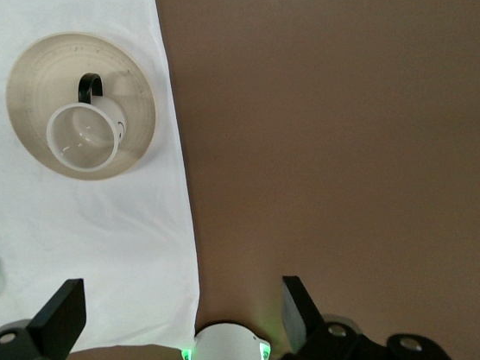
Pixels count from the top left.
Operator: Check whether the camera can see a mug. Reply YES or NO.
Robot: YES
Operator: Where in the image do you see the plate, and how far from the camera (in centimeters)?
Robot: (34, 95), 51 cm
